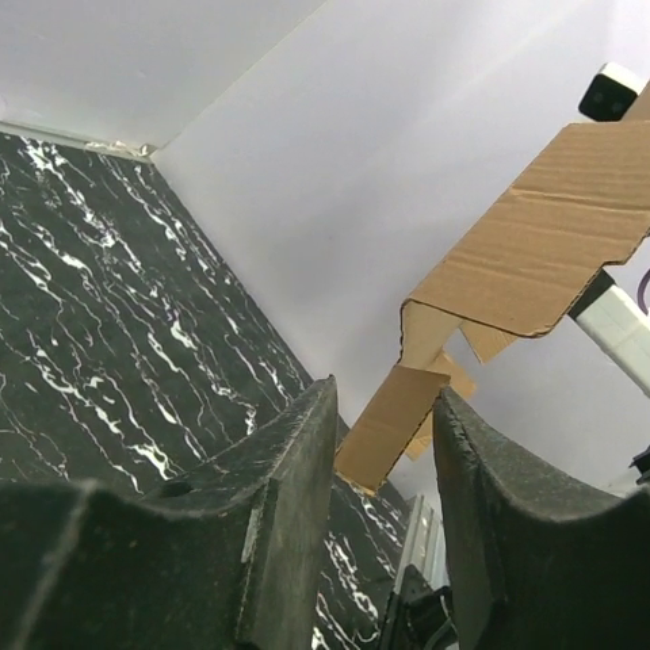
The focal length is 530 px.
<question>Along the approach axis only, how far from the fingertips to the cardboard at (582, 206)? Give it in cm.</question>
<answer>Roughly 4.6 cm</answer>
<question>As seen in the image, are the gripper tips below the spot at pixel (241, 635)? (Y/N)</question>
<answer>N</answer>
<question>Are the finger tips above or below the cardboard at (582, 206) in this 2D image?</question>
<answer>Below</answer>
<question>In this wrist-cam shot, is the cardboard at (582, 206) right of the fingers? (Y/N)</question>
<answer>Y</answer>
